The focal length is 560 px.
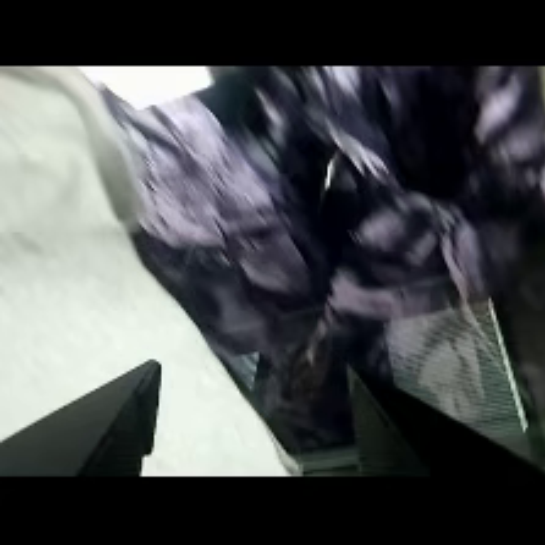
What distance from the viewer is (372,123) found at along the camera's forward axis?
217mm

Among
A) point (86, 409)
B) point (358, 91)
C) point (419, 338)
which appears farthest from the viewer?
point (419, 338)

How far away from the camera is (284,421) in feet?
1.079

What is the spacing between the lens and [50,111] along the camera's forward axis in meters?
0.224

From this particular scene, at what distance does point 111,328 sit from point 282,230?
11.2 cm

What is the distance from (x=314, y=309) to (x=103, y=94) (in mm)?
135

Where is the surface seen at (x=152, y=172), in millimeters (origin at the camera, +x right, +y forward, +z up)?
(-51, 236, 42)

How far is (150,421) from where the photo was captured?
151 mm

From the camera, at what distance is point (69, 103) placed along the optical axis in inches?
8.71

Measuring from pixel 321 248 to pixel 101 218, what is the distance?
0.100 metres

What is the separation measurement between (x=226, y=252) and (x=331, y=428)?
0.134m

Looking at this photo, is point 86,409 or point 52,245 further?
point 52,245

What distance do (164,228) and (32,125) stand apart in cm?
6.8

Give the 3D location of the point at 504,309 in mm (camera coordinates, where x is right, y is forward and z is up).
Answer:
(106, 263, -17)

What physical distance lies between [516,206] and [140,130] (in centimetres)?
15.3

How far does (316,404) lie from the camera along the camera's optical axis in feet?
1.039

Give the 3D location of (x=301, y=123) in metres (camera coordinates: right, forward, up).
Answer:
(0.011, 0.219, 0.057)

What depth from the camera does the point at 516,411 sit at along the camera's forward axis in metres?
0.301

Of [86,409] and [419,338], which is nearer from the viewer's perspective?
[86,409]

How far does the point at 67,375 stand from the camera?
1.050ft

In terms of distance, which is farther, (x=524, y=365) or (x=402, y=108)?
(x=524, y=365)

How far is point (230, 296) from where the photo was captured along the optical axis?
0.274 meters

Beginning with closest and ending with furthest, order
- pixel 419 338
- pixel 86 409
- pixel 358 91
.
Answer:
pixel 86 409 < pixel 358 91 < pixel 419 338
